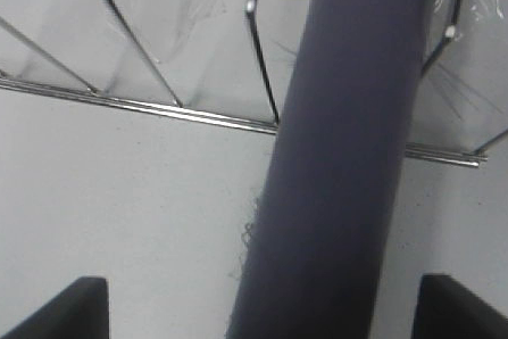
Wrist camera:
Relative to my fingertips, how far to the side is the brush handle (centimeters)?
1.7 right
in gripper frame, up/down to the brush handle (centimeters)?
2.3 up
What forward advance puts the fingertips level with the brush handle (centimeters)? Digits only.
0.9
